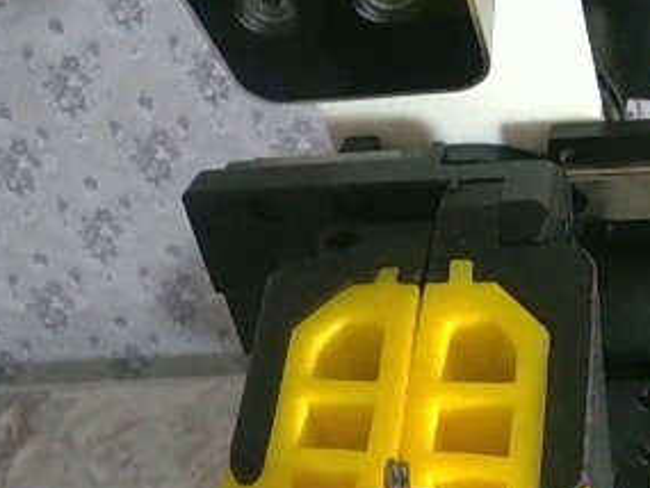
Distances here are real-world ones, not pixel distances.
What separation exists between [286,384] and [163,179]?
0.63m

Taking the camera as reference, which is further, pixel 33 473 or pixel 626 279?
pixel 33 473

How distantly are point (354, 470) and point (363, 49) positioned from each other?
0.06m

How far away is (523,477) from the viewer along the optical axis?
11.6cm

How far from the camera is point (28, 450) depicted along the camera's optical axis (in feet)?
2.19

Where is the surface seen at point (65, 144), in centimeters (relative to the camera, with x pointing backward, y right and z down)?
(-73.8, -21.0, -8.1)

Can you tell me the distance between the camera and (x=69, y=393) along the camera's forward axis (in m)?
0.73

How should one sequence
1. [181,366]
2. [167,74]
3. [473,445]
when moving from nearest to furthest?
[473,445], [167,74], [181,366]

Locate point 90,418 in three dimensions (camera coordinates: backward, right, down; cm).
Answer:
(-69.6, -17.7, 13.2)

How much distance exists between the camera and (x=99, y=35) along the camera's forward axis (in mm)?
697

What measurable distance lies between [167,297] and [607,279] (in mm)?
658

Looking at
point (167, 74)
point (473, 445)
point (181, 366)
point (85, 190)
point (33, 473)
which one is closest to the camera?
point (473, 445)

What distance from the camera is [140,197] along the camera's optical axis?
2.466ft

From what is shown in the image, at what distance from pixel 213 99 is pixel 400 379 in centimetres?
60.5

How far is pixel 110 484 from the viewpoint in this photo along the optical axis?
62.3 centimetres

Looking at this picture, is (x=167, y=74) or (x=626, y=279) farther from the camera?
(x=167, y=74)

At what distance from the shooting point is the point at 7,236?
0.78 metres

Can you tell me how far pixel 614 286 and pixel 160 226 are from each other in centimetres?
63.1

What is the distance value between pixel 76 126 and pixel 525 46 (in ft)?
2.05

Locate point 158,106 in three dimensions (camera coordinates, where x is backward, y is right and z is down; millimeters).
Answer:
(-717, -131, -110)

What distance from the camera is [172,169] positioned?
739 mm

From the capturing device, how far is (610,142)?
154 millimetres
